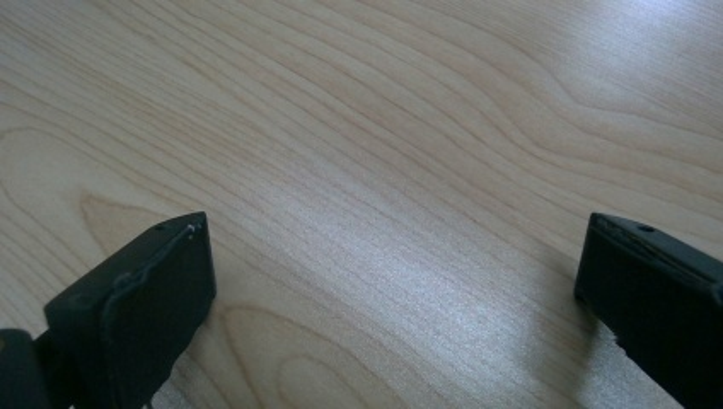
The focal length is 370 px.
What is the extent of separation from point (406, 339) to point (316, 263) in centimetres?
3.1

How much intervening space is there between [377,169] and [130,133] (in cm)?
8.2

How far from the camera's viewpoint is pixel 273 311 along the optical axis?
9.5 cm

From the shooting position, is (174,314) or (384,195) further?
(384,195)

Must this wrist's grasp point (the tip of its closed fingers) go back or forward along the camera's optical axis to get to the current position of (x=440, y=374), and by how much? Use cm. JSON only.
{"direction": "back", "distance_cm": 2.4}

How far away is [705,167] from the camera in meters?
0.114

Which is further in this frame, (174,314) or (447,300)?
(447,300)

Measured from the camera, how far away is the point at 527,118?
0.401 feet

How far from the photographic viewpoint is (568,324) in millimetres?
93

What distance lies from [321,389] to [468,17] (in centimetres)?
14.0

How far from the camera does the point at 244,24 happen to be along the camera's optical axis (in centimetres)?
14.4

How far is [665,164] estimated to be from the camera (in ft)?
0.374

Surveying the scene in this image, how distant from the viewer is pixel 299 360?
0.090 meters

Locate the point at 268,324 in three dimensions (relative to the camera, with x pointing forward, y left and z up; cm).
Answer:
(9.3, 2.3, -3.0)

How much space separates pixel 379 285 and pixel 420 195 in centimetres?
3.0

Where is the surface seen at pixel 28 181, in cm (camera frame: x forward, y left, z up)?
(11.2, 10.2, 0.7)

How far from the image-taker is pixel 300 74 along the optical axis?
0.132m

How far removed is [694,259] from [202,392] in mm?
102

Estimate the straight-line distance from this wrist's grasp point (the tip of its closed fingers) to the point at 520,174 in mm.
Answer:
43

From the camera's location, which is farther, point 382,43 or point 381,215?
point 382,43

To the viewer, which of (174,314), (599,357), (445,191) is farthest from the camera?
(445,191)

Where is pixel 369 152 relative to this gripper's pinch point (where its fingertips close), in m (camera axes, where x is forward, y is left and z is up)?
(0.004, 0.006, 0.023)

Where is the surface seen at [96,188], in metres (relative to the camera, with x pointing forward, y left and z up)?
(0.111, 0.080, 0.005)

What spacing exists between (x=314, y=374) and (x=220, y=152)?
0.235 feet

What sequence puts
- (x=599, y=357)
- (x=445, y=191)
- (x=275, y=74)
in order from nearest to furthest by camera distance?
1. (x=599, y=357)
2. (x=445, y=191)
3. (x=275, y=74)

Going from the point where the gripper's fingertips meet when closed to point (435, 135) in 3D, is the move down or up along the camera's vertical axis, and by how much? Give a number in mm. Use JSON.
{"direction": "up", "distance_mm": 29}

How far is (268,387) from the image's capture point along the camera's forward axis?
8.7 cm
